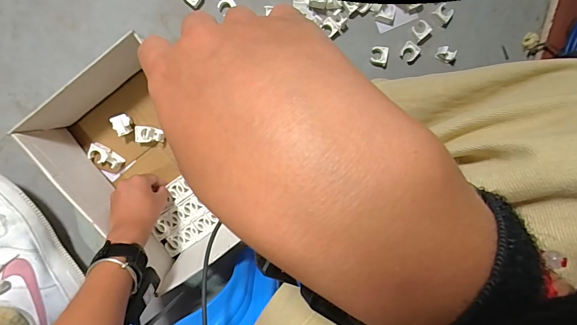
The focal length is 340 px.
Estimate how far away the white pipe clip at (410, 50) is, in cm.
57.0
